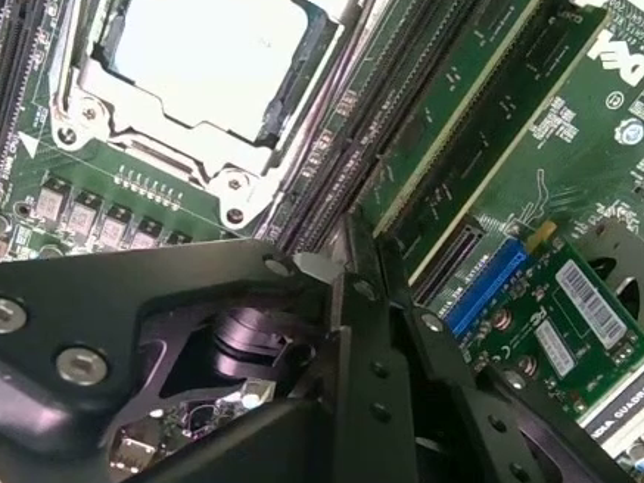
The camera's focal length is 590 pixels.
Find the distance between the point at x=426, y=426 and the camera.
Answer: 103 mm
For the point at x=442, y=102 and the point at x=176, y=267, how much farther from the camera is the first?
Answer: 60 mm
Tell me which of the point at x=117, y=152 and the point at x=476, y=460 is more distant from the lens.
Answer: the point at x=117, y=152
Give me the range from the camera to the point at x=594, y=345.
Answer: 145 mm
How far is the point at x=426, y=426 located from the point at x=643, y=254?
Answer: 83 mm
i need the depth for the point at x=643, y=254
Answer: 148 mm
